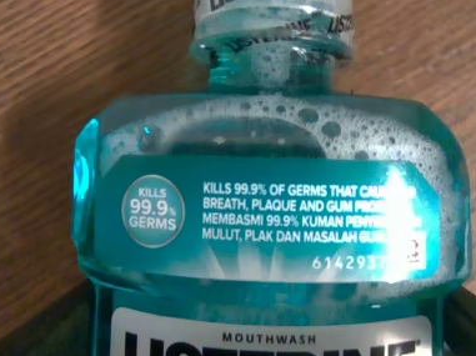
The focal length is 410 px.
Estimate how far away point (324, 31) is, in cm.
7.4
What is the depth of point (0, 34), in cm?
10.9
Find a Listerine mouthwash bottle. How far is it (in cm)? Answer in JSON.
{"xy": [270, 222], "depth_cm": 6.2}
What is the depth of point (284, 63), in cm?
7.4
